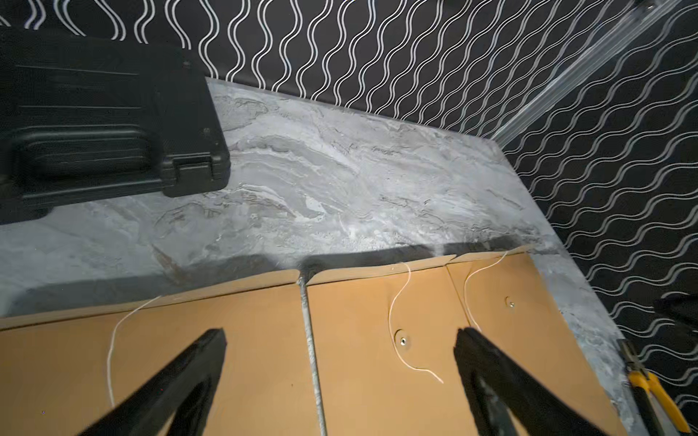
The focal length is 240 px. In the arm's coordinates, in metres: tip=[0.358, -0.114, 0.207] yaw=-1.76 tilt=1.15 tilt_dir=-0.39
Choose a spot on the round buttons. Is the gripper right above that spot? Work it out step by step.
Round buttons: at (403, 342)
Where the gripper would land: (264, 378)
Offset right in the image ≈ 0.167 m
Offset up in the image ≈ 0.040 m
Image right, in the arm's axes = (cos(yaw), sin(yaw)) = (cos(-1.76), sin(-1.76)) = (-0.188, -0.982)
Image up, in the arm's axes = (-sin(yaw), cos(yaw)) = (0.982, -0.188)
Move = offset right · image right + offset up · image up = 0.167 · (-0.188, -0.982) + 0.040 · (0.982, -0.188) = (0.008, -0.172) m
Goal = tip + move = (0.358, -0.114) + (0.008, -0.172) = (0.366, -0.286) m
Distance to move = √(0.008² + (-0.172)²) = 0.172 m
Lined up (within 0.02 m)? 0.172 ≥ 0.02, so no
